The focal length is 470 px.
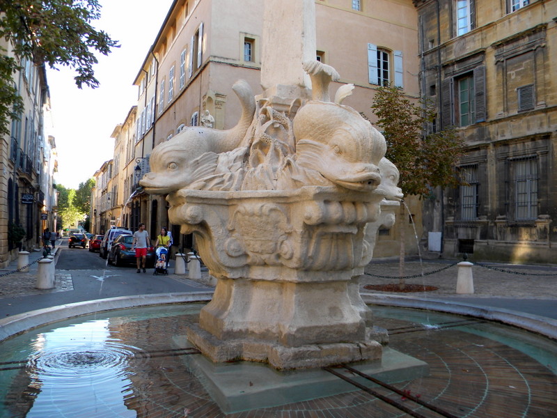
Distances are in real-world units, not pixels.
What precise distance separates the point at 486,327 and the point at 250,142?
3142 mm

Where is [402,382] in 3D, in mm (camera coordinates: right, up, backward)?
(864, -1209, -3293)

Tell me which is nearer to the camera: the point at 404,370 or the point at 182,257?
the point at 404,370

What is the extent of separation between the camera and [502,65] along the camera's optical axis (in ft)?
62.0

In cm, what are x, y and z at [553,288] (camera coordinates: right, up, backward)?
(593, -172, -1014)

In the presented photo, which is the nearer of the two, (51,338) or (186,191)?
(186,191)

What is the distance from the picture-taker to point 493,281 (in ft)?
38.8

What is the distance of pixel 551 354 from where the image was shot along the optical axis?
3.90 m

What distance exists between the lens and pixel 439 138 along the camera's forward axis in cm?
1098

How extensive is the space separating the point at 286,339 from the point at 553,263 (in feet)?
52.9

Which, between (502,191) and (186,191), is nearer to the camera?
(186,191)

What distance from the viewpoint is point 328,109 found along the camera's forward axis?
345cm

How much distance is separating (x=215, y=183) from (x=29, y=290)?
23.6 ft

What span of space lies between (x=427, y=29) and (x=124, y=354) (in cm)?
2267

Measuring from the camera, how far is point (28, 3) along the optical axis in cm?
725

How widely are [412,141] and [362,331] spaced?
7718mm

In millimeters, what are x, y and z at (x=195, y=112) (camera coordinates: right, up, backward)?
(-3511, 4103, -20047)

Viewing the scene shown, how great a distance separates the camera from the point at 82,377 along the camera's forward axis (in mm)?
3352

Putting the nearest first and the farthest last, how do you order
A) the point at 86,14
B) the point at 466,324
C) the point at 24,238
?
the point at 466,324 < the point at 86,14 < the point at 24,238

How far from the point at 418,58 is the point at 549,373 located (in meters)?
21.9

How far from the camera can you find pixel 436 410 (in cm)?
266

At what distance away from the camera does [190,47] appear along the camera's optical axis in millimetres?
21531

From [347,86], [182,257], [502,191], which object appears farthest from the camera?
[502,191]
